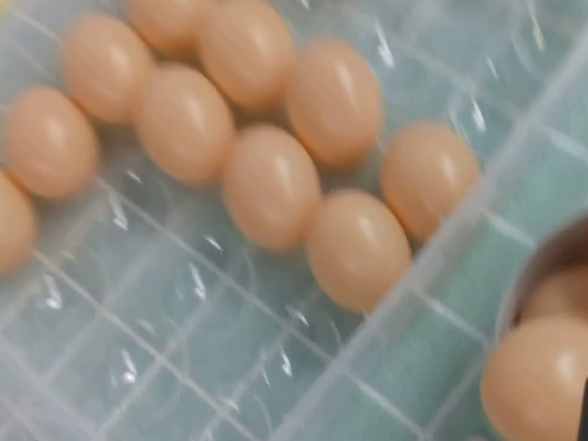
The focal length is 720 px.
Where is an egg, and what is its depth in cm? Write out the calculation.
Position in the image: (359, 250)
Endpoints: (320, 285), (388, 210)
Span in pixels = √((388 - 320)² + (285 - 210)²) = 101 px
Physical span ≈ 4.2 cm
Distance from the camera = focal length · physical span / span in pixels = 720 · 4.2 / 101 = 29.9 cm
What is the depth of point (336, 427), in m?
0.32
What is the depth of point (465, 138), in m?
0.34
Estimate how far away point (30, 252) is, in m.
0.36
